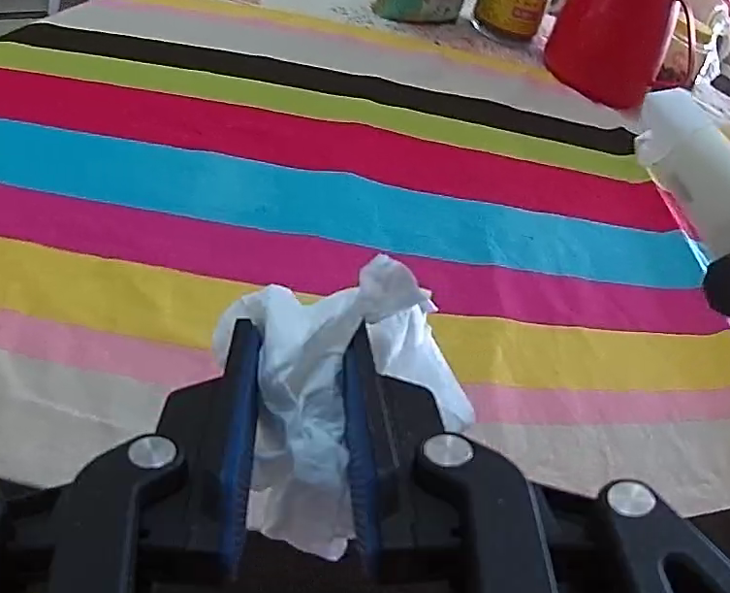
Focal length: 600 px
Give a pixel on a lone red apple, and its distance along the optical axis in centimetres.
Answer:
Can't see any lone red apple
